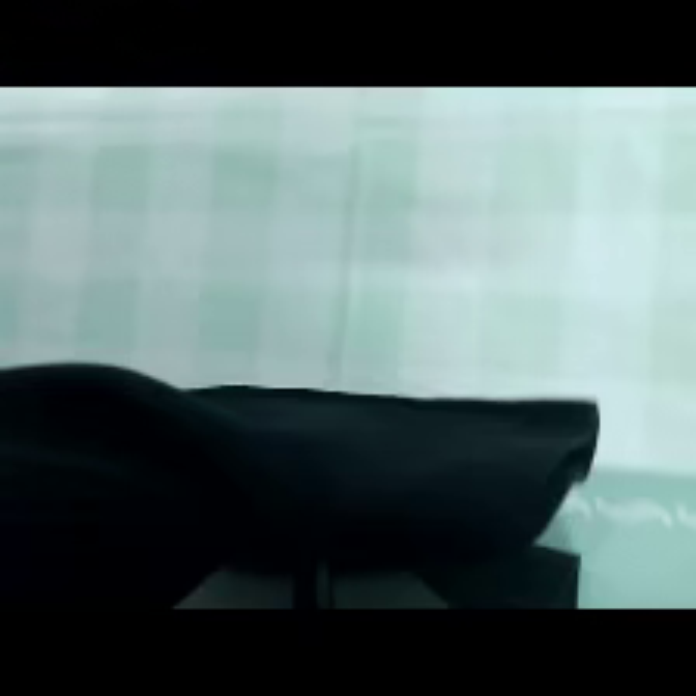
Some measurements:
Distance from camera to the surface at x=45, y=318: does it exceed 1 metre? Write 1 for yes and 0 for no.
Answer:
0
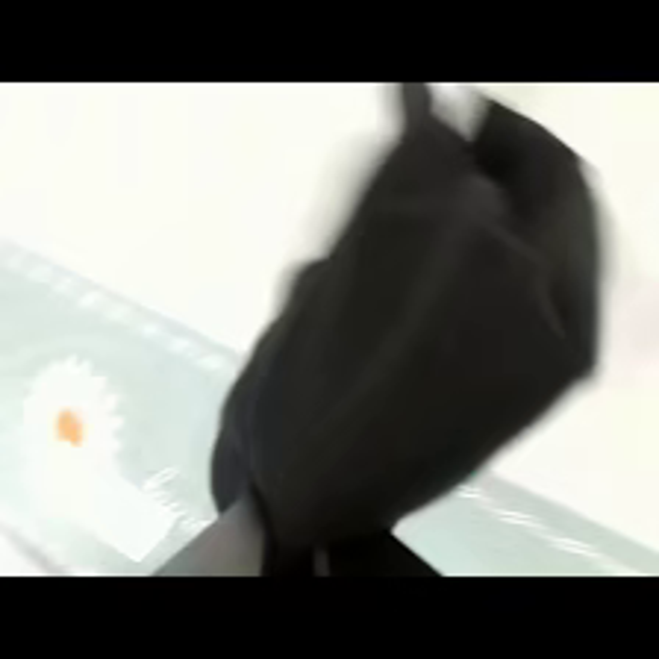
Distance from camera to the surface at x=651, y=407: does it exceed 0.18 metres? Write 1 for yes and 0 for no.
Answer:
1
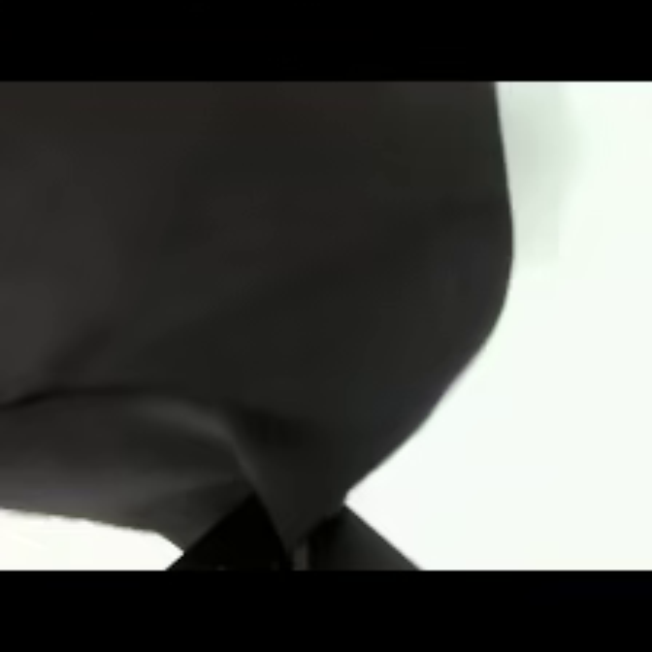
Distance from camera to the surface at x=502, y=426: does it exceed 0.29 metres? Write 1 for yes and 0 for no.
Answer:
0
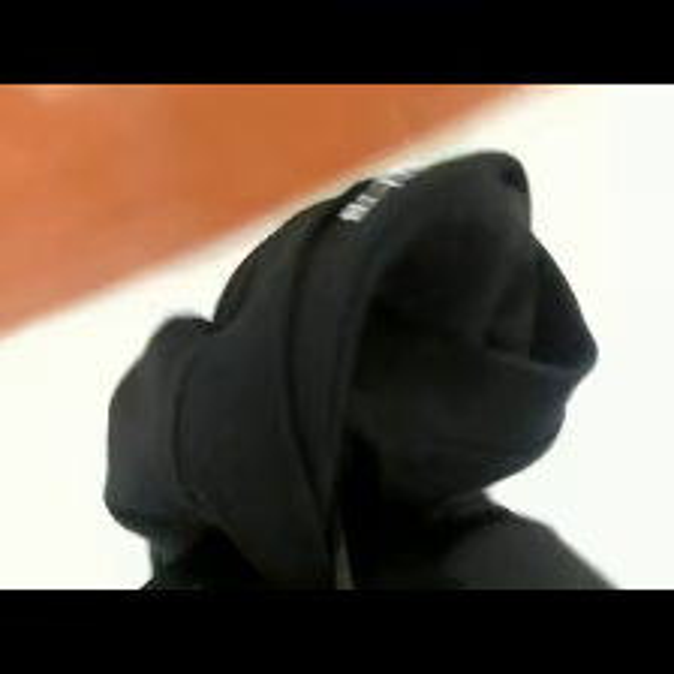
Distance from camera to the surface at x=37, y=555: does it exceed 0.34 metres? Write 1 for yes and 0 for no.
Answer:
1
